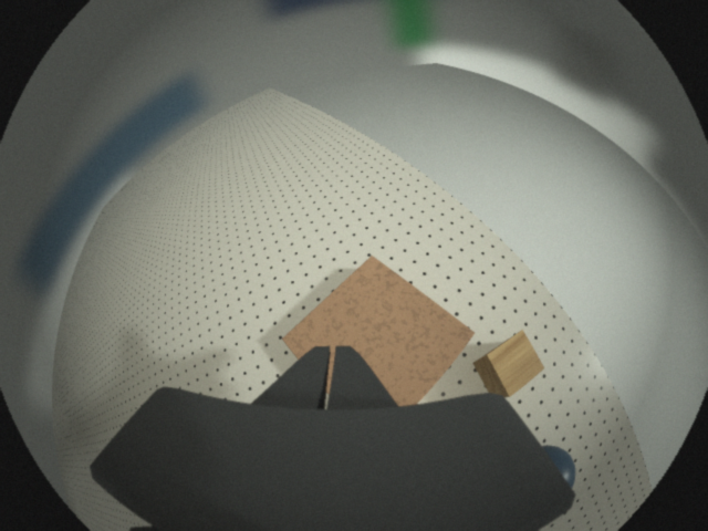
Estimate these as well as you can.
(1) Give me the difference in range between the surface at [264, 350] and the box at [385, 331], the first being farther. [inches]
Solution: 1.2
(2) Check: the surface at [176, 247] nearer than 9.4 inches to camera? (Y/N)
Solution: N.
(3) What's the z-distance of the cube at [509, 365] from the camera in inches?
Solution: 4.7
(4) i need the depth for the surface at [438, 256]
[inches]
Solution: 8.4
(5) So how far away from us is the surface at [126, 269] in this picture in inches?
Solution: 12.7
